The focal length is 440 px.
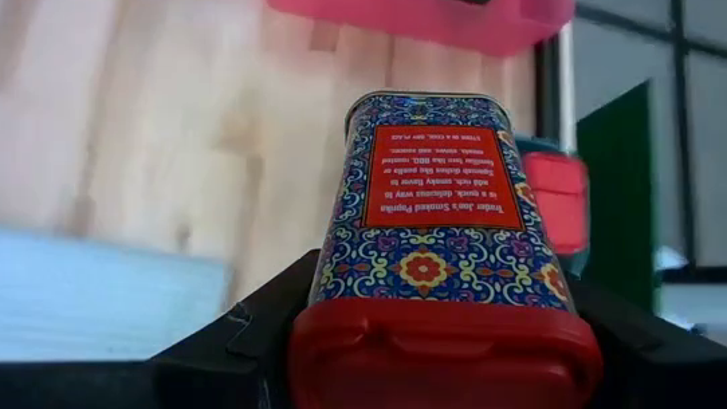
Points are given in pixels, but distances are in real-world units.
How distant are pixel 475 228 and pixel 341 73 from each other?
311 millimetres

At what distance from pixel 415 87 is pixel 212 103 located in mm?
165

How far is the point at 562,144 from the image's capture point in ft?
1.228

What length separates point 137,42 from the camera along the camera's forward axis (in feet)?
1.095

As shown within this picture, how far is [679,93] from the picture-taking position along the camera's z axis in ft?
5.044

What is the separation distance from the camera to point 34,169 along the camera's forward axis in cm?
30.5

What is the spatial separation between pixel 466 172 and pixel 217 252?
26.6 centimetres

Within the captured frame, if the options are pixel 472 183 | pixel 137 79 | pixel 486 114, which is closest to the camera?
pixel 472 183

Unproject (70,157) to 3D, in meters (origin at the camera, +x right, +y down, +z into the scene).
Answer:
(-0.203, -0.033, 0.310)

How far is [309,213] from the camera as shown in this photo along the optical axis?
33.6 cm

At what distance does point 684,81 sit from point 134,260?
1916 mm

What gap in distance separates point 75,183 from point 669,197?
1.699 m

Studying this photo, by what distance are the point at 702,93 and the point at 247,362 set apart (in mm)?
2030

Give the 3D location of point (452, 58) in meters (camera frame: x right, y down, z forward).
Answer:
(0.080, -0.131, 0.386)

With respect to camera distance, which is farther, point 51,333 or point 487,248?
point 51,333

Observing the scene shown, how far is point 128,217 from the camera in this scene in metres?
0.311

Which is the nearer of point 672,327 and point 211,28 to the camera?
point 672,327

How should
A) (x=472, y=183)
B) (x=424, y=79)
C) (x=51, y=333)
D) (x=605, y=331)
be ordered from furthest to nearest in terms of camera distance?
(x=424, y=79) > (x=51, y=333) > (x=472, y=183) > (x=605, y=331)

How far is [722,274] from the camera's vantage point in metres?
1.094

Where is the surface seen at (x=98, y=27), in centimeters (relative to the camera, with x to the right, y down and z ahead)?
(-19.7, -13.2, 33.0)

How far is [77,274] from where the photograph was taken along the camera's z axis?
0.280 m

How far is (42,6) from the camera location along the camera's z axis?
1.065 feet

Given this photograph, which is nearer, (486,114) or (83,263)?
(486,114)
